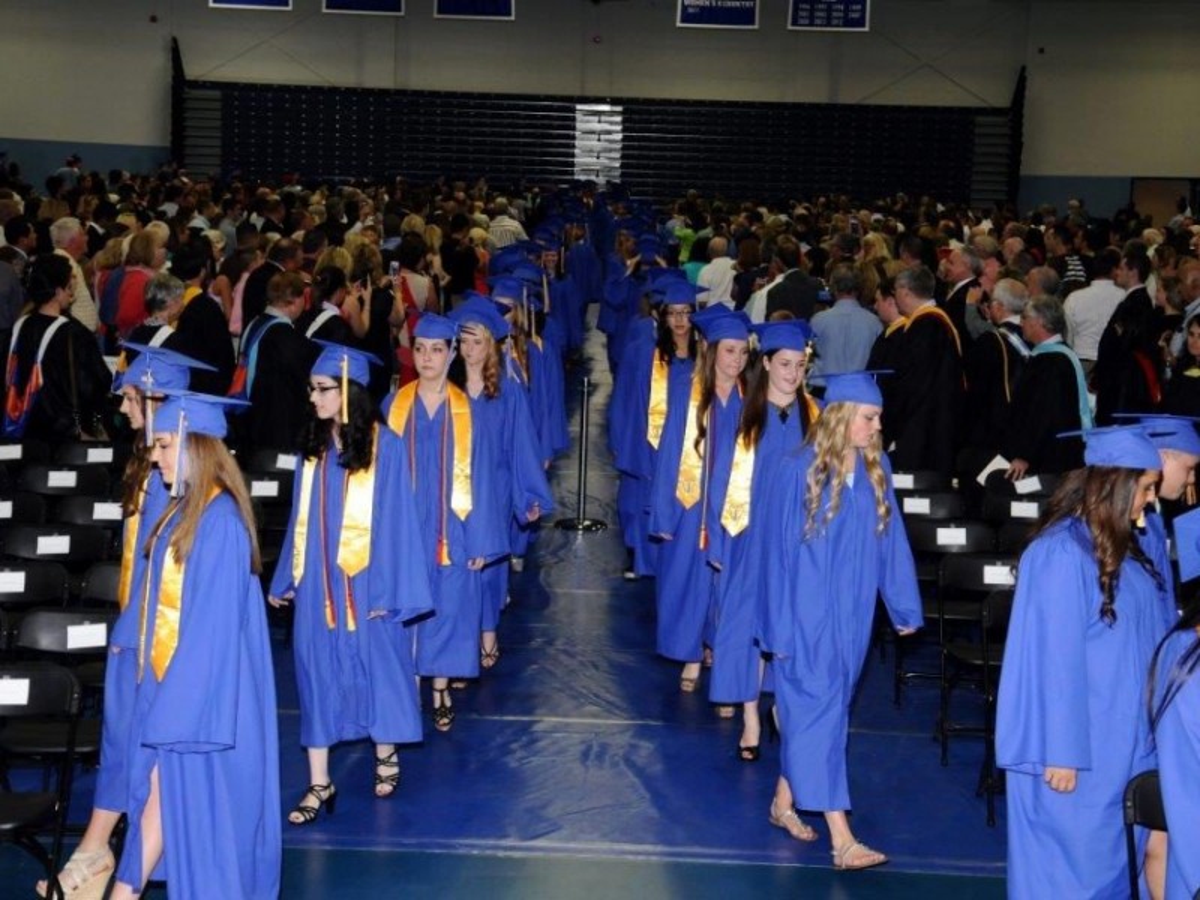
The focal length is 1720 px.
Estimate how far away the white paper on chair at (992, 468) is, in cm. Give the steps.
Endpoints: (979, 484), (1005, 458)
Physical size ≈ 20.9 cm
Size in the image = sqrt((1005 - 979)^2 + (484 - 458)^2) = 37 px
Depth = focal length * physical size / size in the image = 1720 * 20.9 / 37 = 971.6 cm
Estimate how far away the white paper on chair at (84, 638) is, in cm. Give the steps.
Endpoints: (66, 636), (107, 636)
Physical size ≈ 15.3 cm
Size in the image = 107 - 66 = 41 px
Depth = focal length * physical size / size in the image = 1720 * 15.3 / 41 = 641.9 cm
